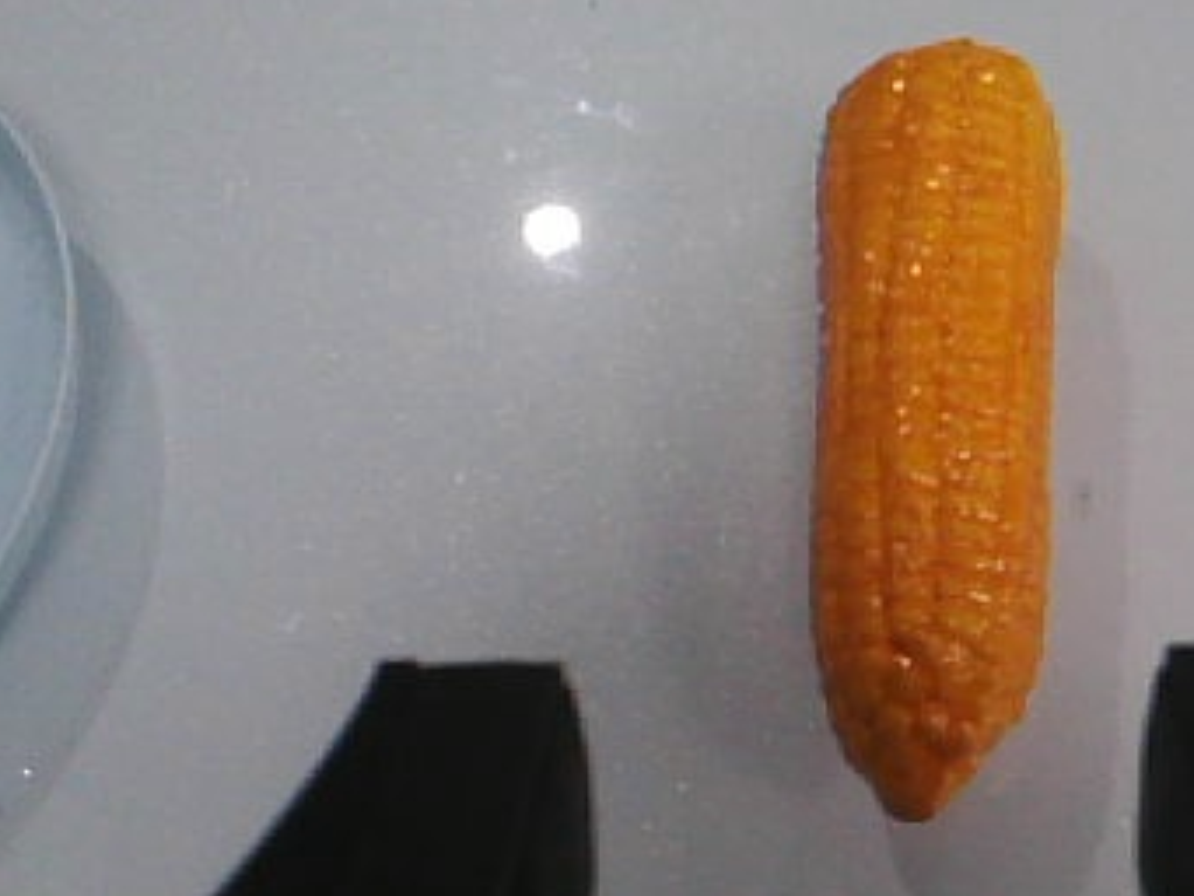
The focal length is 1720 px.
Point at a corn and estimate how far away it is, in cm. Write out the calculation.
Pixel: (943, 152)
Edge pixels: (927, 817), (943, 44)
Span in pixels = sqrt((943 - 927)^2 + (817 - 44)^2) = 773 px
Real span ≈ 12.6 cm
Depth = focal length * real span / span in pixels = 1720 * 12.6 / 773 = 28.0 cm
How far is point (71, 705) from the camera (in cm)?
30.7
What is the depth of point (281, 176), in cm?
35.5
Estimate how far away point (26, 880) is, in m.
0.294
